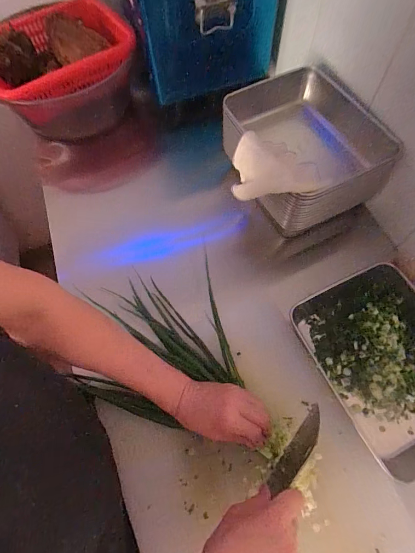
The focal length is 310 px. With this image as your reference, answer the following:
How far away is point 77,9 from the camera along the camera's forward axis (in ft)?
2.140

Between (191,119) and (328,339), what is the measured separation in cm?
64.3

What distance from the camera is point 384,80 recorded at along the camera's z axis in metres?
0.474

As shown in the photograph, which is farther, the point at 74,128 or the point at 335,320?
the point at 74,128

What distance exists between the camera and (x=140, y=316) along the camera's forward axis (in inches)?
19.23

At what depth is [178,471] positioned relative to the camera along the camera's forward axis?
1.326 feet

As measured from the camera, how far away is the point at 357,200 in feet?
1.730

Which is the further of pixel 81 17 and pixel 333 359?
pixel 81 17

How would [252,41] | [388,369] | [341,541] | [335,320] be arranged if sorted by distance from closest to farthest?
1. [341,541]
2. [388,369]
3. [335,320]
4. [252,41]

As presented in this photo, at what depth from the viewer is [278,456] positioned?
0.399 meters

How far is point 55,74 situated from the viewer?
58.5 cm

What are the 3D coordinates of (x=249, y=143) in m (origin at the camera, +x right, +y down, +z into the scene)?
(0.066, -0.209, 0.479)

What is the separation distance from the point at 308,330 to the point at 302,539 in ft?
0.872

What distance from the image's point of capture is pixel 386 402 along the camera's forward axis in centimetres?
44.2

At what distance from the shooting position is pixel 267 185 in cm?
44.3

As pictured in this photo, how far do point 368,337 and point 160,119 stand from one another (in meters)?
0.707

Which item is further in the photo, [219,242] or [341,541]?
[219,242]

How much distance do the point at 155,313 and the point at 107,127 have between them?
549 mm

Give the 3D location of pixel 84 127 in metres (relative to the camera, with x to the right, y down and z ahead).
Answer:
(-0.303, -0.368, 0.753)

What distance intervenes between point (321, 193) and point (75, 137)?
63.2 centimetres

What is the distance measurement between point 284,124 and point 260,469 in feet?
1.931

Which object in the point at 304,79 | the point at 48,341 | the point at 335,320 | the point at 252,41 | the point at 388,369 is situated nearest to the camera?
the point at 48,341

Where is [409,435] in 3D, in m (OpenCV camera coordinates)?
(0.282, 0.223, 0.427)
